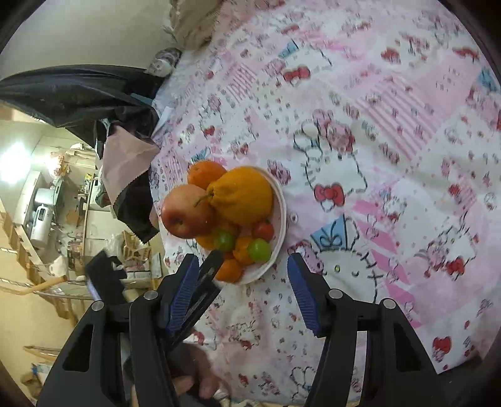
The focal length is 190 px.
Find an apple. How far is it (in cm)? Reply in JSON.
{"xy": [187, 213], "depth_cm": 24.4}
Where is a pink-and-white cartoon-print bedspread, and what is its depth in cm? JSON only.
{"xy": [369, 108], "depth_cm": 17.5}
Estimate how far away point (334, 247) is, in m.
0.21
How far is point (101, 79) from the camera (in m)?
0.81
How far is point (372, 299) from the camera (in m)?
0.16
